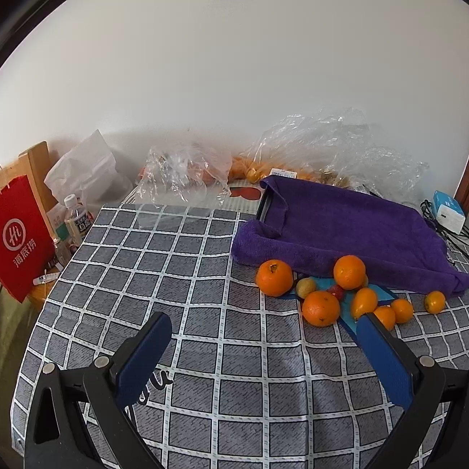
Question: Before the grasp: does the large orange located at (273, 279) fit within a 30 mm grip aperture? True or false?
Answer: False.

